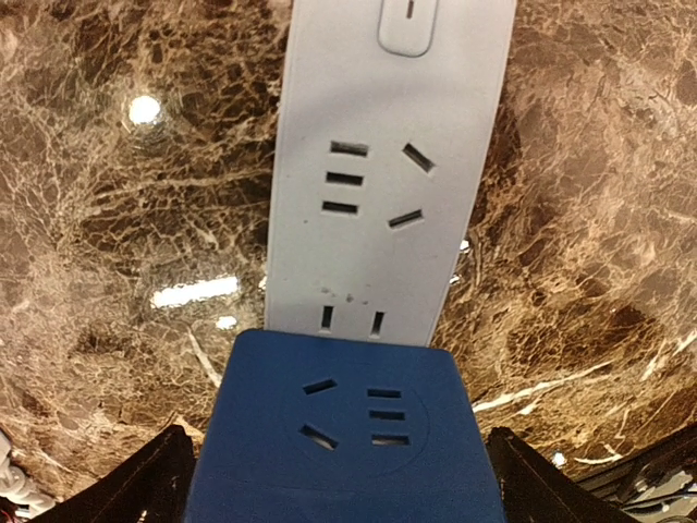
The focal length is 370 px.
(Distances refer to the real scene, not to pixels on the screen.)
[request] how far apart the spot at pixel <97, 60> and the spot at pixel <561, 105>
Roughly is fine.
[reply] ~5 inches
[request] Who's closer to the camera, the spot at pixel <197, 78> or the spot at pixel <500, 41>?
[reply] the spot at pixel <500, 41>
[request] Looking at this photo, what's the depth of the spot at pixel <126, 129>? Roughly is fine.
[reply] ~4 inches
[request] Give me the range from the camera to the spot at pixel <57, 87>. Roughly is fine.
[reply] ~3 inches
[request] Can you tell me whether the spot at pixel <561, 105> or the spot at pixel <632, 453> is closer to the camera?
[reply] the spot at pixel <561, 105>
